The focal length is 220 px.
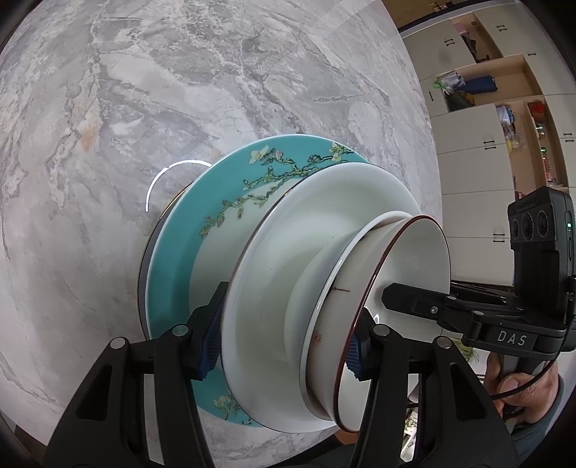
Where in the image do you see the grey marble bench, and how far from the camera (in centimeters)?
(108,108), 11.5 centimeters

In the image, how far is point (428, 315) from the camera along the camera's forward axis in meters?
0.127

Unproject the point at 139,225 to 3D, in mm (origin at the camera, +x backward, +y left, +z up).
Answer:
(-136, 101, 4)

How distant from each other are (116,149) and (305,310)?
165 mm

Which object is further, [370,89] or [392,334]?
[370,89]

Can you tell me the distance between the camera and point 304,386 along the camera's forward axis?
8.0 cm

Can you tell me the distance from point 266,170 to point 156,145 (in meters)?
0.088

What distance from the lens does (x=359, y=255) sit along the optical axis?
0.285 feet

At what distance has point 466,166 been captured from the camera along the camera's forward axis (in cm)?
174.8

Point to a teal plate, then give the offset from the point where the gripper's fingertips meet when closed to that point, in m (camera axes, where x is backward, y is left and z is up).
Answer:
(173,259), offset (0.022, 0.058, 0.020)

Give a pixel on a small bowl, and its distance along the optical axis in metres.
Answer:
[407,274], 0.155 metres

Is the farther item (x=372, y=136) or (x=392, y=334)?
(x=372, y=136)

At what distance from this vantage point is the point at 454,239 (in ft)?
6.431

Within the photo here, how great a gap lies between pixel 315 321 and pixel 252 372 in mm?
48

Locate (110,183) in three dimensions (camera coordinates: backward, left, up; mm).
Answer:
(-123, 123, 34)

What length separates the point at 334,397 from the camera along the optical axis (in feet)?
0.224

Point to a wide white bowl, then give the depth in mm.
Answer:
[266, 324], 118 mm

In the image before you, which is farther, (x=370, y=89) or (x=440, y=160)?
(x=440, y=160)

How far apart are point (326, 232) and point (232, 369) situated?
9.5 centimetres

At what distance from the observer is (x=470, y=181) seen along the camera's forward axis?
1724mm

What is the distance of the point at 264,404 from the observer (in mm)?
88
